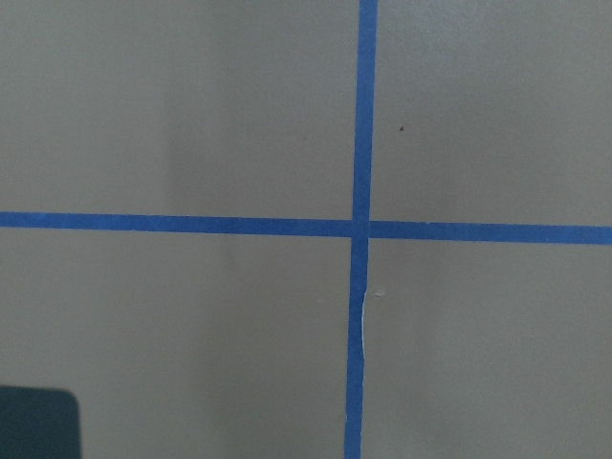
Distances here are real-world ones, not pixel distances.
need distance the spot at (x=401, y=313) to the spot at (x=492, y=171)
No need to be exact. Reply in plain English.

The estimated distance from the spot at (x=492, y=171) to the spot at (x=401, y=313) is 96 millimetres.

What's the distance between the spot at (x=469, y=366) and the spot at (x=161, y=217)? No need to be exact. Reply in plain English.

Measured point to point, the spot at (x=469, y=366) and the spot at (x=161, y=217) are 206 millimetres apart.

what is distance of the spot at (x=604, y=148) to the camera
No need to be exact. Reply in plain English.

From where the picture was taken, the spot at (x=604, y=148) is about 240 millimetres away.

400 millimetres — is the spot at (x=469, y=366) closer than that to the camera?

Yes

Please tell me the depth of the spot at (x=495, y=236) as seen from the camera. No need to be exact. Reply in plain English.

From where the picture was taken, the spot at (x=495, y=236) is about 250 millimetres away.

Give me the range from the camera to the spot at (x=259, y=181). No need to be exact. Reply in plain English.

The depth at the spot at (x=259, y=181) is 265 millimetres.

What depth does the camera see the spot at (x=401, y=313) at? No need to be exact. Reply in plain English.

By my estimate, the spot at (x=401, y=313) is 261 millimetres from the camera.

